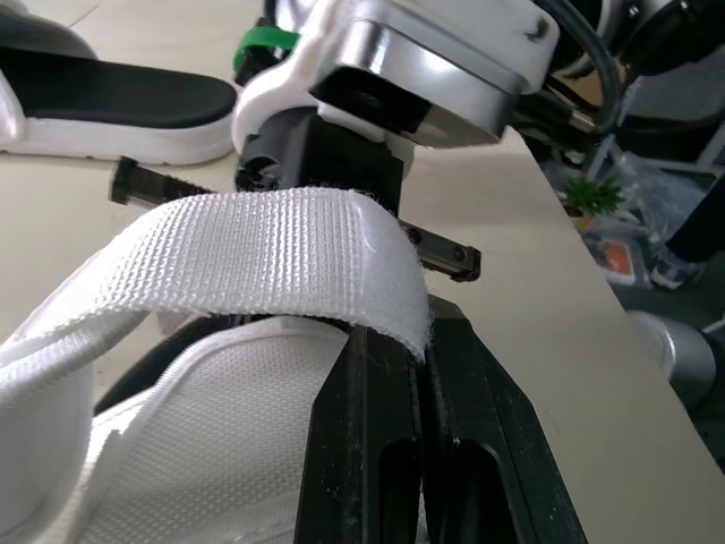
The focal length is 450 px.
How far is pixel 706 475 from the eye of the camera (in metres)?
0.16

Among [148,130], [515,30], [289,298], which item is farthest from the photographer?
[148,130]

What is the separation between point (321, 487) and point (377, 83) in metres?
0.08

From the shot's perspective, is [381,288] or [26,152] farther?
[26,152]

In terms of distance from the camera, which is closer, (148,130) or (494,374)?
(494,374)

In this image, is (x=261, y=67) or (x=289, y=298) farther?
(x=261, y=67)

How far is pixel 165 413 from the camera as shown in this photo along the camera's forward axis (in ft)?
0.35

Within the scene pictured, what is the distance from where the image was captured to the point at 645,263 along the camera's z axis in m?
1.26

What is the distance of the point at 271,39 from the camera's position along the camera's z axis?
0.480ft

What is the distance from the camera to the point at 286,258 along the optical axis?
0.226ft

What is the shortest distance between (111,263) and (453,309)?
58 mm

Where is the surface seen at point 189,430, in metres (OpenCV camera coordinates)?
(-0.040, 0.036, 0.103)

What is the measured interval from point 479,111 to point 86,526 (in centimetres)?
11.5

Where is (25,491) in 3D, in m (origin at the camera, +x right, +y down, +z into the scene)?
(-0.054, 0.035, 0.071)

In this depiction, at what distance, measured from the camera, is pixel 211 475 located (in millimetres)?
97

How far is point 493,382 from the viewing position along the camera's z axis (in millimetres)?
67

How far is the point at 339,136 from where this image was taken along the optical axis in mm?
130

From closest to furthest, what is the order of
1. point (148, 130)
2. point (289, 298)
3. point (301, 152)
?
point (289, 298) → point (301, 152) → point (148, 130)

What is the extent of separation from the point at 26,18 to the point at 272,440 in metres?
0.32

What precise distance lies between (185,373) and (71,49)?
29.3 cm

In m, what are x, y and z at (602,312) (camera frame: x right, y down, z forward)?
(0.117, 0.019, 0.216)

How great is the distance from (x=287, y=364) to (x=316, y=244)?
5.3cm

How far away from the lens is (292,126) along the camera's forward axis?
0.430 feet
